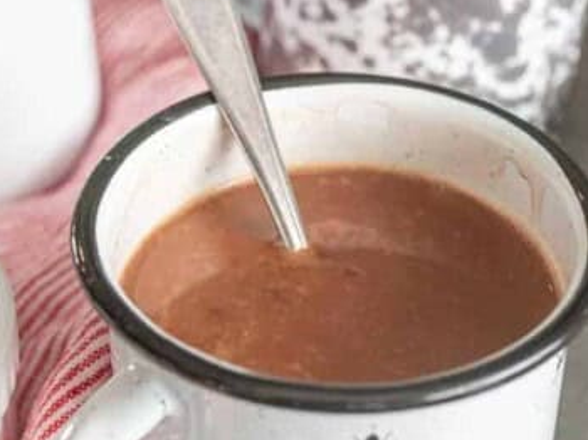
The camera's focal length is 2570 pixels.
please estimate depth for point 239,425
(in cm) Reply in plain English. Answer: 40.6 cm from the camera.
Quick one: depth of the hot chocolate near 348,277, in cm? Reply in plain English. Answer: The camera is 44.3 cm from the hot chocolate near 348,277.
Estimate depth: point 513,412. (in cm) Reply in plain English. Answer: Maybe 41.4 cm.
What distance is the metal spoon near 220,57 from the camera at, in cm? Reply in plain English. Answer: The depth is 45.1 cm.
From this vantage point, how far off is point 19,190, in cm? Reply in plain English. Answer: It's roughly 53.5 cm from the lens.
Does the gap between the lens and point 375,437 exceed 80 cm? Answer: No
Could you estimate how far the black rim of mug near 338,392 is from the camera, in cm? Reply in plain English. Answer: 39.7 cm.
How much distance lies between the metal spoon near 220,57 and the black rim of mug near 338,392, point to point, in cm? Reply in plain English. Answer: They're about 8.0 cm apart.
